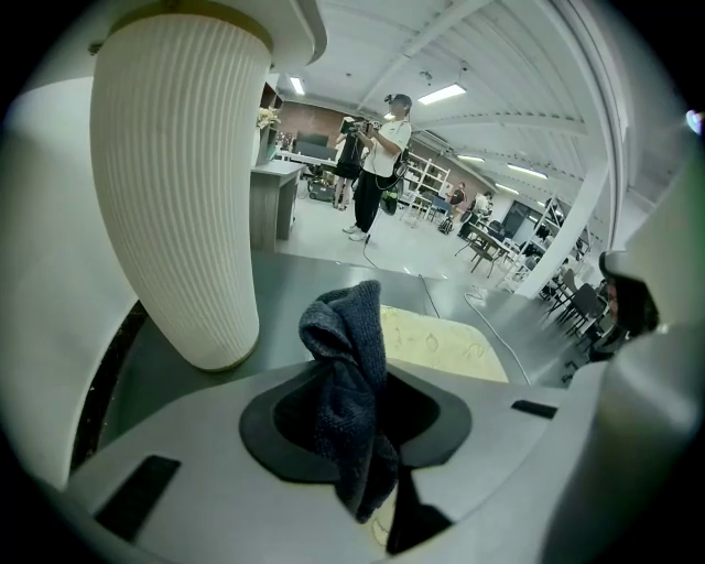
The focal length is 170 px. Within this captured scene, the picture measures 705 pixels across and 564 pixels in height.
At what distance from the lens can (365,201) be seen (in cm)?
186.0

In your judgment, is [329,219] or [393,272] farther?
[329,219]

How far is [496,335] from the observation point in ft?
2.977

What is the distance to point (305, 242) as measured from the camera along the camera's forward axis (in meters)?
1.665

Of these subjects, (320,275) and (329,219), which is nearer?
(320,275)

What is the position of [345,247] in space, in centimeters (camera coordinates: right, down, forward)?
(-5.7, -35.7, 185.2)

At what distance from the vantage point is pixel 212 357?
1.082 feet

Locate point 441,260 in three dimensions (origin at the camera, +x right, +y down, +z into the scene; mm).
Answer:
(1483, -300, 2513)

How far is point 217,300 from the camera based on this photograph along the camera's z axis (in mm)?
272

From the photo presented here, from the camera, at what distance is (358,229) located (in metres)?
2.320

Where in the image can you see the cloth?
(348,396)

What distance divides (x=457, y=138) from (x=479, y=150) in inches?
32.01

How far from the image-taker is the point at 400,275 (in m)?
1.106

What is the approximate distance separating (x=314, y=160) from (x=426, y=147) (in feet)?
14.324

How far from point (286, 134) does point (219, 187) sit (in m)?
3.812

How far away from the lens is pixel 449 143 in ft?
14.090

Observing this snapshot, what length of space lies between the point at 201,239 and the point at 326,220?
7.459 ft

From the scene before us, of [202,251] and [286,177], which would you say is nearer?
[202,251]
